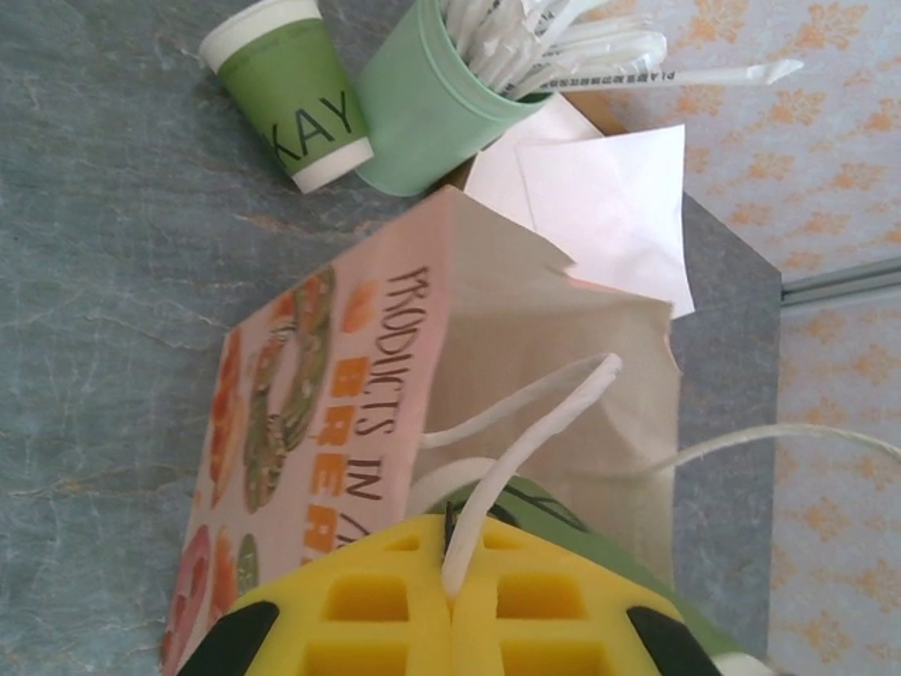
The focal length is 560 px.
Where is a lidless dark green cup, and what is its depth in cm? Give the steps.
Position in the image: (273, 57)
Opposite edges: (248, 116), (341, 66)
Size in pixels = √((341 - 248)² + (116 - 66)²) = 106 px
Real size ≈ 7.2 cm
Depth = focal length · real size / size in pixels = 560 · 7.2 / 106 = 38.0 cm
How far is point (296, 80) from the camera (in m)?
0.357
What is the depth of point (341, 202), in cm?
44.3
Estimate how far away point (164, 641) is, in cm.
32.8
